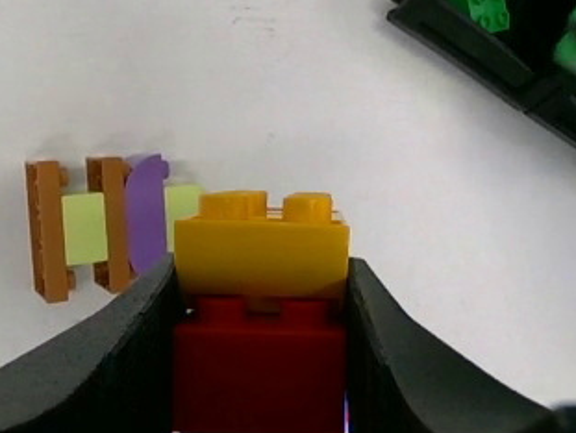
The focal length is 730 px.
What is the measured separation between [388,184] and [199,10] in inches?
6.21

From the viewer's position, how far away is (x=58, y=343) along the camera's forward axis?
9.7cm

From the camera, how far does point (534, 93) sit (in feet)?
1.486

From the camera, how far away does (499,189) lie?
49.8cm

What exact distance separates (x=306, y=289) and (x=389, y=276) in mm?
332

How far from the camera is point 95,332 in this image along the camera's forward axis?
0.101 metres

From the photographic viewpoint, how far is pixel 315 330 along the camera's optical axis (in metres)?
0.128

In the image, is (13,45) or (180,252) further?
(13,45)

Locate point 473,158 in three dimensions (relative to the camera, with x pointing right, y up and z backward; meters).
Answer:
(0.124, 0.039, -0.484)

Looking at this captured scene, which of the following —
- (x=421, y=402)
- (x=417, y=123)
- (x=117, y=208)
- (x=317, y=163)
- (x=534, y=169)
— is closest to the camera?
(x=421, y=402)

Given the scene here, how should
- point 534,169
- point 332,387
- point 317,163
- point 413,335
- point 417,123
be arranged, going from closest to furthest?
1. point 413,335
2. point 332,387
3. point 317,163
4. point 417,123
5. point 534,169

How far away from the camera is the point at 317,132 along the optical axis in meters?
0.423

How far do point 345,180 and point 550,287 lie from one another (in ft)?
0.650

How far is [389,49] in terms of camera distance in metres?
0.444

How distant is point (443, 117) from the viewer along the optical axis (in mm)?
469

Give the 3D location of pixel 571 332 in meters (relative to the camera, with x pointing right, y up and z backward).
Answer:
(0.212, -0.086, -0.544)

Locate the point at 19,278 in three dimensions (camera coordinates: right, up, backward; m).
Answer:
(-0.128, -0.029, -0.349)

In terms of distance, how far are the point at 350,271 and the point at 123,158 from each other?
25.6 cm

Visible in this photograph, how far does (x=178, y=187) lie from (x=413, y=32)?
17.1 centimetres

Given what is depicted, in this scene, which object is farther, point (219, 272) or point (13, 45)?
point (13, 45)

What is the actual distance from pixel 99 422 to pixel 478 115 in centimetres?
43.7

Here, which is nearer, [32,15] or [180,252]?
[180,252]

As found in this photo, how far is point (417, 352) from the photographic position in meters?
0.094
